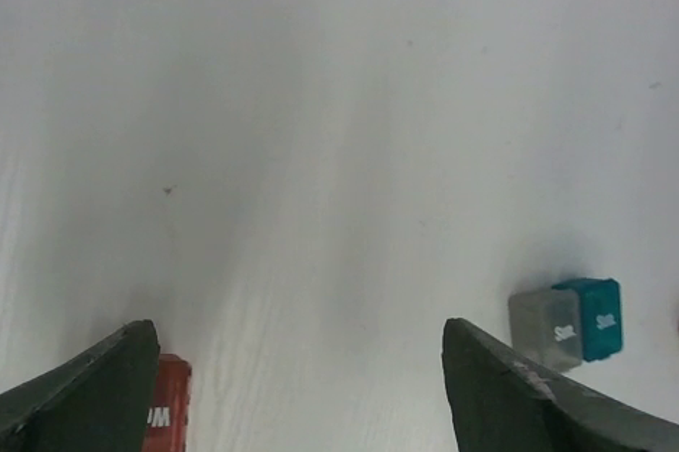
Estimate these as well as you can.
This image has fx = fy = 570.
The red box at (168, 415) sideways from the fingers: how far in m? A rough figure will do. Leave out the unit. Count right as positive. -0.05
